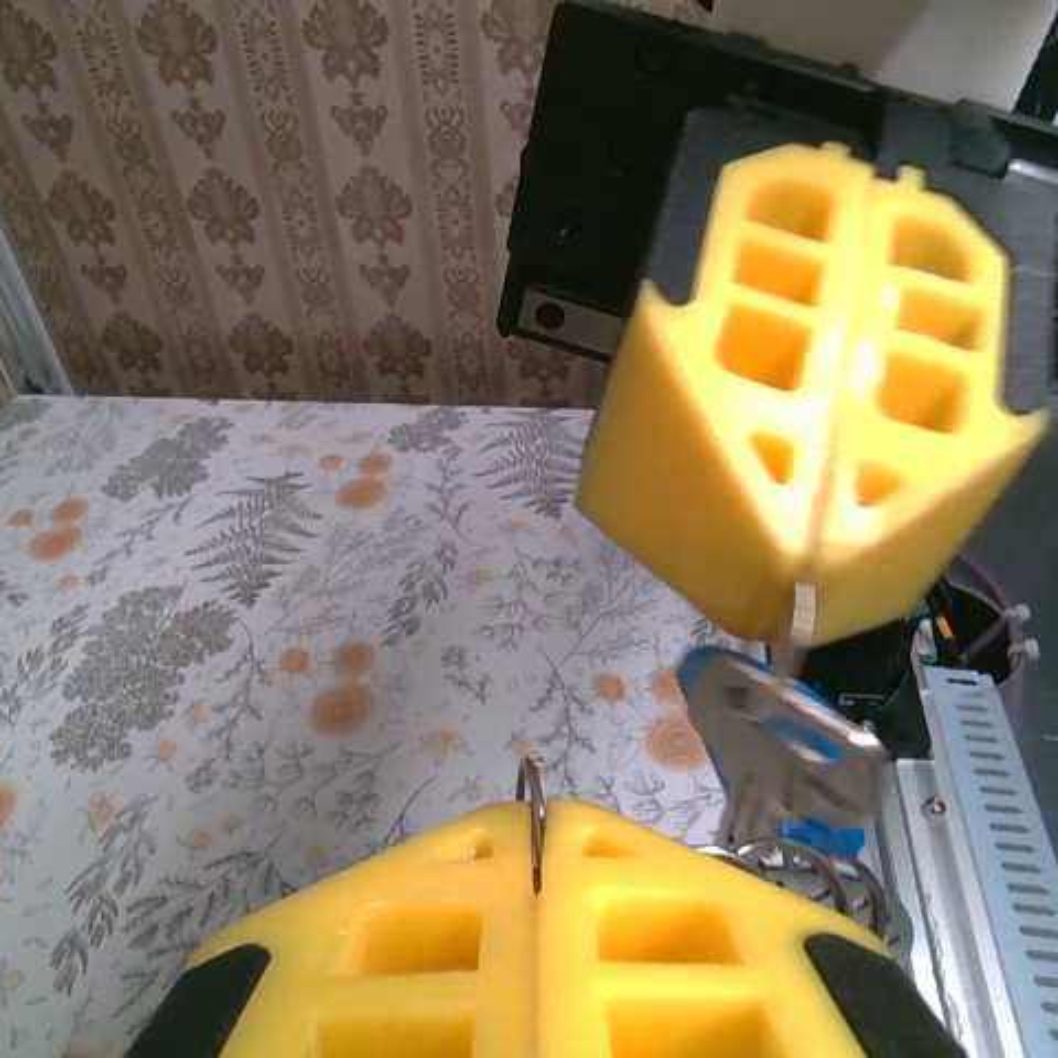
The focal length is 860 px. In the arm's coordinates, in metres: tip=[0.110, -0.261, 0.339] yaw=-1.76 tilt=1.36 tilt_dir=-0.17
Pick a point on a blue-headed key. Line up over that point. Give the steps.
Blue-headed key: at (772, 732)
Spot straight below the gripper: below the picture
Error right in the picture ≈ 0.027 m
Error up in the picture ≈ 0.009 m
Picture right, in the arm's axes = (cos(yaw), sin(yaw)) = (cos(-1.76), sin(-1.76)) = (-0.188, -0.982)
Picture up, in the arm's axes = (-sin(yaw), cos(yaw)) = (0.982, -0.188)
Move = error right × picture right + error up × picture up = 0.027 × (-0.188, -0.982) + 0.009 × (0.982, -0.188) = (0.004, -0.028) m
Target = tip + move = (0.110, -0.261) + (0.004, -0.028) = (0.114, -0.289) m
Distance to move = √(0.004² + (-0.028)²) = 0.028 m
Lined up before moving (within 0.02 m)? 0.028 ≥ 0.02, so no
